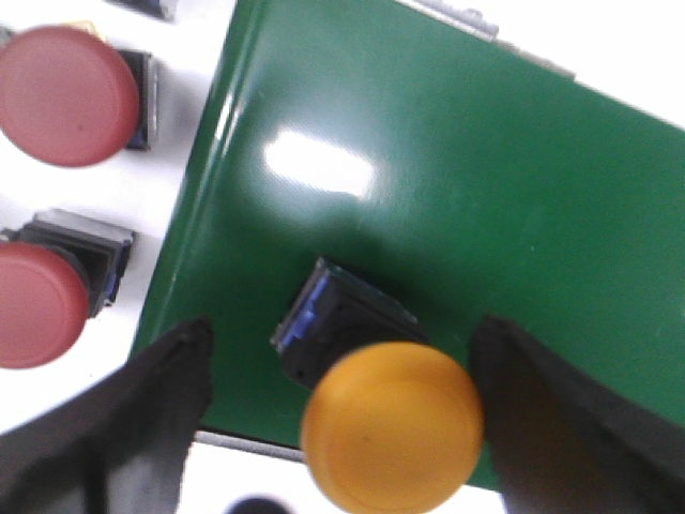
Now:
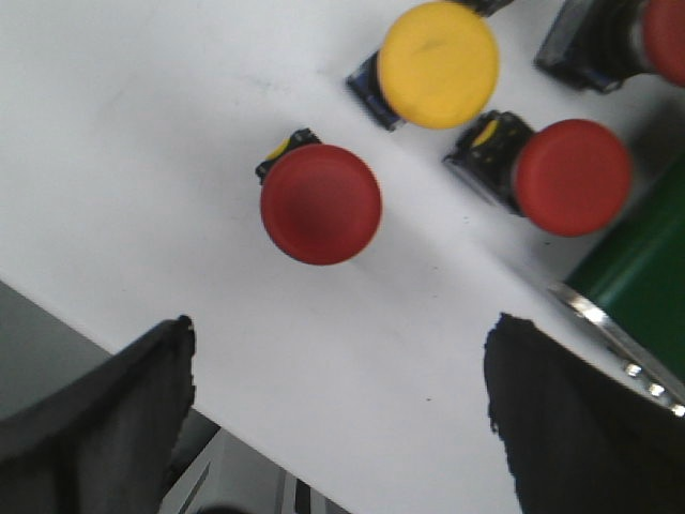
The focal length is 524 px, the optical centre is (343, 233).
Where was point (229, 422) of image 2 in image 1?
out of view
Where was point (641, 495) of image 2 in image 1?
on the gripper
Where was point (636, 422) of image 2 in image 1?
on the gripper
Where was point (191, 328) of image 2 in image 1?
on the gripper
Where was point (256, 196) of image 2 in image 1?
out of view
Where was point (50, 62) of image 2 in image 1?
out of view
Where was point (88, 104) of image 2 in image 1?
out of view
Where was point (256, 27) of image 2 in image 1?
out of view
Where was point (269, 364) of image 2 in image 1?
out of view
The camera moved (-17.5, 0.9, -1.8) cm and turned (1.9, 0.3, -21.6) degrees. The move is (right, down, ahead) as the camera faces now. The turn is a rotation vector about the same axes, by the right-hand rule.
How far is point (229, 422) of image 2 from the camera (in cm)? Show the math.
Match in image 1: out of view, so can't triangulate
Depth ≈ 25.5 cm
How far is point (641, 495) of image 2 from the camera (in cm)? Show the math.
Match in image 1: it moves with the camera, so can't triangulate
Depth ≈ 6.5 cm
